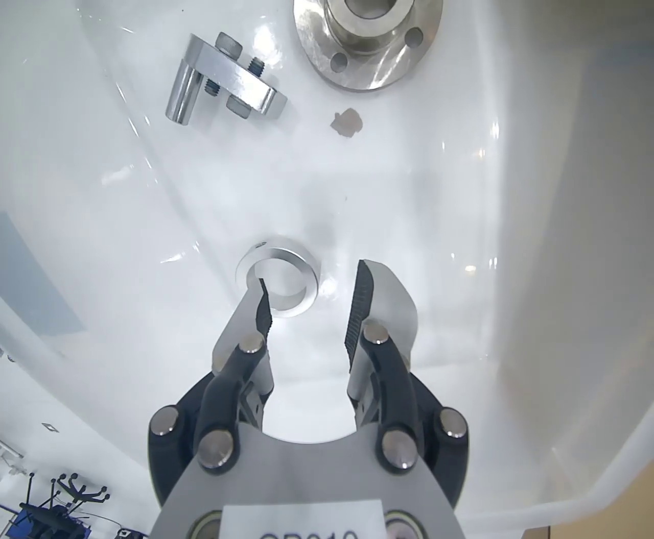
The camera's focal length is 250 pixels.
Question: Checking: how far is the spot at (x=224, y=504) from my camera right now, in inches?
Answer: Approximately 1.9 in.

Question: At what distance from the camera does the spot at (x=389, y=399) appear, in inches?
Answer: Around 2.7 in.

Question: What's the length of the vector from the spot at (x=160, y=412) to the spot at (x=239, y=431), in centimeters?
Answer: Straight line: 2.6 cm.

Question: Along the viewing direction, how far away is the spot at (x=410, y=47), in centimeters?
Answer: That's 10.5 cm.

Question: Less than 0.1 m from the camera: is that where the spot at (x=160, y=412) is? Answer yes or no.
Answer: Yes.

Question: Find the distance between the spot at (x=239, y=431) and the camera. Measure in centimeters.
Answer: About 6.2 cm.

